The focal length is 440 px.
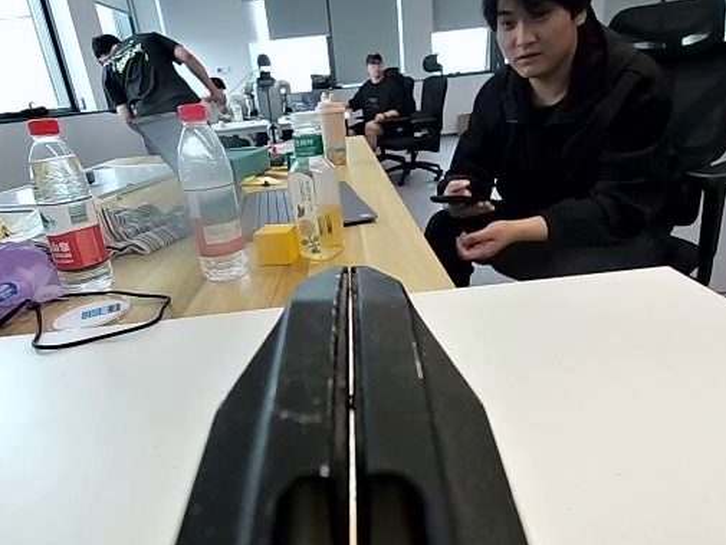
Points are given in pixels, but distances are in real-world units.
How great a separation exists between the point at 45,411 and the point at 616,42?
1130mm

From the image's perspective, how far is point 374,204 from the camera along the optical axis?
902 mm

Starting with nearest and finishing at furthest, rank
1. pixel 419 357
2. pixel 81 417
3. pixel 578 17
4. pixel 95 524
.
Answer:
pixel 419 357
pixel 95 524
pixel 81 417
pixel 578 17

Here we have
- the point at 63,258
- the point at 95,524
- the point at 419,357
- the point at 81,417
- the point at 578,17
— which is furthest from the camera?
the point at 578,17

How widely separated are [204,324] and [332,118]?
1.016 metres

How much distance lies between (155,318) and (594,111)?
91.0 cm

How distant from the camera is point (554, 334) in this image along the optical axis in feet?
1.215

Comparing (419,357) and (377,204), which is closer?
(419,357)

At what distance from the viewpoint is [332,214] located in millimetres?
605

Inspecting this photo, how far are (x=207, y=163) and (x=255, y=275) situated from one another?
0.514 ft

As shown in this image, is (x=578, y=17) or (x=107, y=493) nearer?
(x=107, y=493)

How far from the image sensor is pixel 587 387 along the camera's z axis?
308 millimetres

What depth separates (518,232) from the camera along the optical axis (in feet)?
3.002

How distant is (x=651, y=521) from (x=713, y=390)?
12.6cm

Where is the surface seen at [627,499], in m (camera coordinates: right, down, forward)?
(0.133, 0.115, 0.230)

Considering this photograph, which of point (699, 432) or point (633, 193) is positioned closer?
point (699, 432)

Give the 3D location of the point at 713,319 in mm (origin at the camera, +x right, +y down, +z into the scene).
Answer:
(286, 39, 371)

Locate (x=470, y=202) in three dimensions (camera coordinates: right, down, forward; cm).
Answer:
(26.4, -17.4, 108.0)

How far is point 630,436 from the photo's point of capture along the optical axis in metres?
0.267

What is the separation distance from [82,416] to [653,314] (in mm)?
467

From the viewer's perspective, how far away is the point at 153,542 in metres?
0.224

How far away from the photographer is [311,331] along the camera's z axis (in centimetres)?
7.0

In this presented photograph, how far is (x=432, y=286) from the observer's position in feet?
1.695
